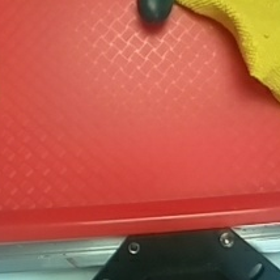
the spot at [153, 270] camera range (mm): 268
the red tray at [146, 210] depth from viewpoint (mm): 278
the spot at [46, 144] depth value (mm): 286
viewer distance to the spot at [47, 244] (mm): 288
